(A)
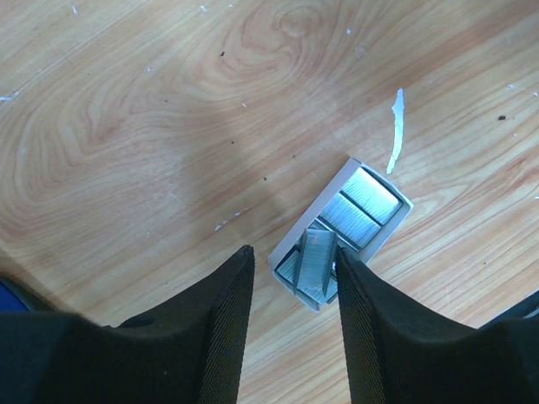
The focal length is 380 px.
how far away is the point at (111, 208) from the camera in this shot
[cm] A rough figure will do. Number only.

15

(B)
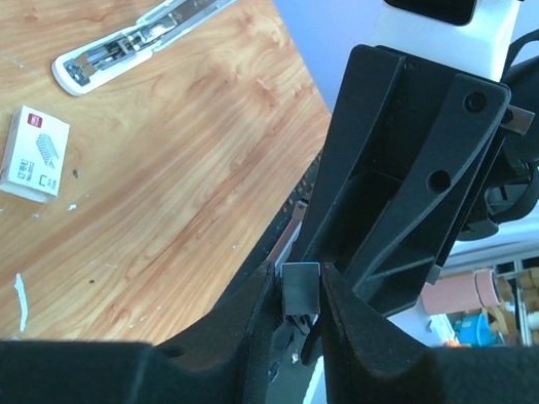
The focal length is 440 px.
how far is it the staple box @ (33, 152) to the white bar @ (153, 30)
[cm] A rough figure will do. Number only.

15

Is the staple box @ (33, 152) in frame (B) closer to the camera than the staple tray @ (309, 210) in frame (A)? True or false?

false

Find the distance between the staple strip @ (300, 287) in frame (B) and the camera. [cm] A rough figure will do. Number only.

14

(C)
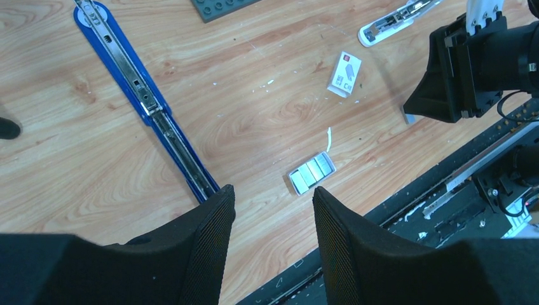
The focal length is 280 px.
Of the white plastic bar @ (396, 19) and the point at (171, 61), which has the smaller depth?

point at (171, 61)

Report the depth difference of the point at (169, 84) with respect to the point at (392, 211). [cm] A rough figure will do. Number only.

-6

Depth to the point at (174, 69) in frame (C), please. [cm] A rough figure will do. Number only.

32

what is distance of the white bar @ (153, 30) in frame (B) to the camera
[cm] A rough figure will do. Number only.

37

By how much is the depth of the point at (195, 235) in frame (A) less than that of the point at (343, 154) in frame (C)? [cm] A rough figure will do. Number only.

21

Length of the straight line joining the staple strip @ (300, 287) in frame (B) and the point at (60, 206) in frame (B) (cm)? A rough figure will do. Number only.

23

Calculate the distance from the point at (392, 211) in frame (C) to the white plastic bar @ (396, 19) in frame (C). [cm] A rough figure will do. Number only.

27

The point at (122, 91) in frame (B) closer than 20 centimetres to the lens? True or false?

false

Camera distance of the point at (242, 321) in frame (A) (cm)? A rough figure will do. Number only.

11

